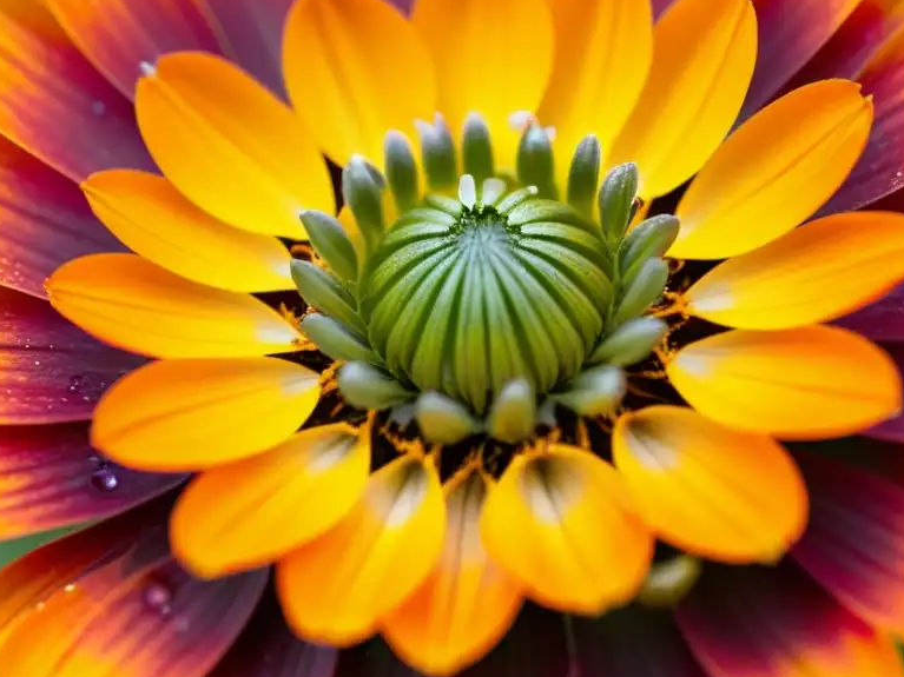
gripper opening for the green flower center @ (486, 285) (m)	0.022
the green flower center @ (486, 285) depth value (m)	0.128
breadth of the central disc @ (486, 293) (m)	0.015
